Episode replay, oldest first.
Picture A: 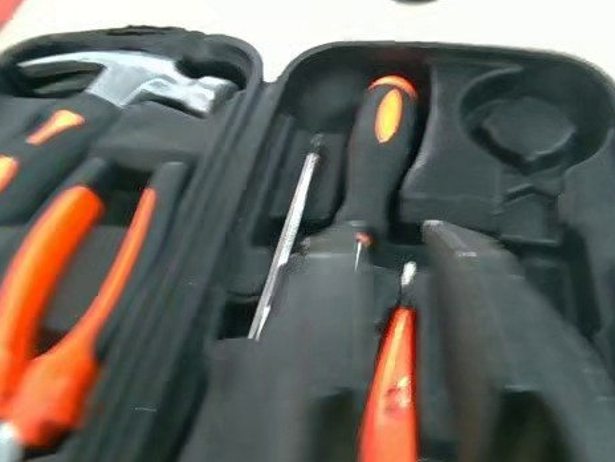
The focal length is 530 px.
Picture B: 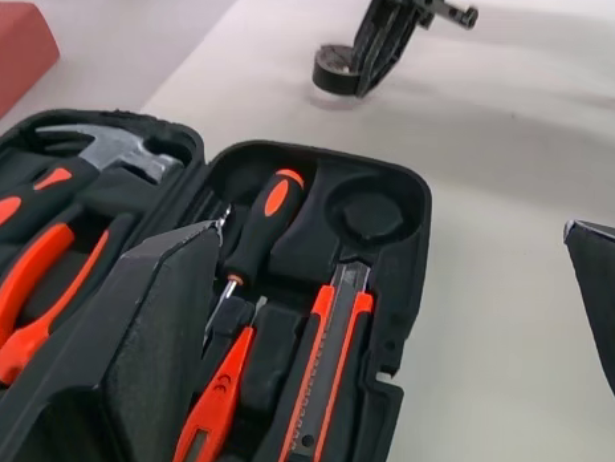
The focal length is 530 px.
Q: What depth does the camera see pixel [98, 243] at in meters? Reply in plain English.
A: Maybe 0.294 meters.
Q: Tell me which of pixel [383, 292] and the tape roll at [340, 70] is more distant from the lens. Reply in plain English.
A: The tape roll at [340, 70], by depth.
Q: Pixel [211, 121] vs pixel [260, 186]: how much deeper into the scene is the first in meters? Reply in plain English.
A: Pixel [211, 121] is 0.072 meters farther back.
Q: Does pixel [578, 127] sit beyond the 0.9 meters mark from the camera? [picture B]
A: No.
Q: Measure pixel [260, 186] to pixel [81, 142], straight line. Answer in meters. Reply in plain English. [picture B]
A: They're about 0.133 meters apart.
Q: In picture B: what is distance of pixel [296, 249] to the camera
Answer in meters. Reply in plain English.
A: 0.290 meters.
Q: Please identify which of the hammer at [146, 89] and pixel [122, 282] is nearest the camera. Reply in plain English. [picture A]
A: Pixel [122, 282] is closest.
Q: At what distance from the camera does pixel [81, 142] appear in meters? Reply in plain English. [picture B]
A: I'd say 0.369 meters.
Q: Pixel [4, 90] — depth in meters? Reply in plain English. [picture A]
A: It's about 0.256 meters away.
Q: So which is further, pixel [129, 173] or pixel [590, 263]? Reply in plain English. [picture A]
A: Pixel [129, 173] is the farther one.
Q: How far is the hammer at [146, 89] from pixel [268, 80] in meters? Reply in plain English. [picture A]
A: The distance is about 0.063 meters.
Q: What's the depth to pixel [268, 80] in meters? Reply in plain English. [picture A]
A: Close to 0.273 meters.
